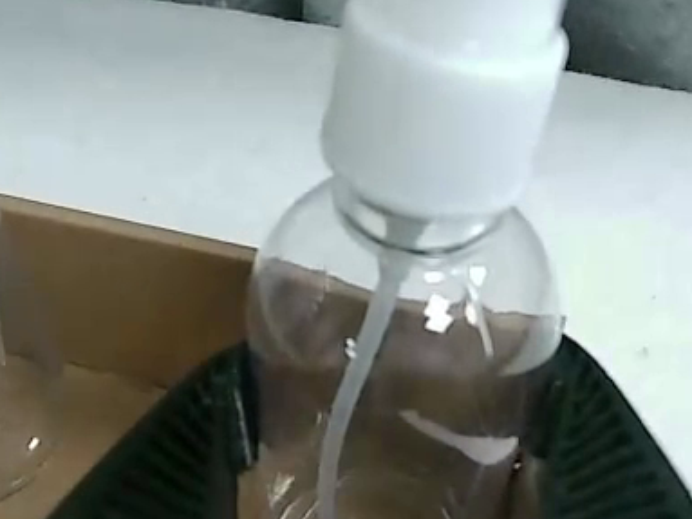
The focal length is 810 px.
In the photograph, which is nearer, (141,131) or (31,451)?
(31,451)

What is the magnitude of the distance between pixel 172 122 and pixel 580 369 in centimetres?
20.2

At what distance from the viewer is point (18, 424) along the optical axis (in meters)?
0.195

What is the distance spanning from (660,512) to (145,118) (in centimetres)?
23.7

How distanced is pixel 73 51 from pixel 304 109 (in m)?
0.093

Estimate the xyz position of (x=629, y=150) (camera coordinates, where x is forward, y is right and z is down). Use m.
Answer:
(0.279, 0.099, -0.038)

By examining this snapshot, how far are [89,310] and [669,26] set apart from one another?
9.45 inches

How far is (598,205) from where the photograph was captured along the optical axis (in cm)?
25.7

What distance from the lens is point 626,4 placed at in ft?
1.018

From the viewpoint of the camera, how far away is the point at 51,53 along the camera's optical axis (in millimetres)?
314

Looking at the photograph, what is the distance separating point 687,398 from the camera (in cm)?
20.5

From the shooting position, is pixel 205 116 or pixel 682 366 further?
pixel 205 116

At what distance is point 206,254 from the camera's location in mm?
174

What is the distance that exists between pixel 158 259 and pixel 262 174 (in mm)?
95

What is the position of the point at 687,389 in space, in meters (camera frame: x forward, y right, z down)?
(0.206, 0.088, 0.034)

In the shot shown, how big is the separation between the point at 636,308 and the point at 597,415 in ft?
0.404

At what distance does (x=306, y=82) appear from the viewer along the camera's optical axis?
30.9 cm

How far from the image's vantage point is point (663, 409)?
202 mm

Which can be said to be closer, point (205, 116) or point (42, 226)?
point (42, 226)

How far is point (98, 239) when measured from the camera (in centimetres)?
17.9

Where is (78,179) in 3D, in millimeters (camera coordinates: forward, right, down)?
(266, -85, -25)
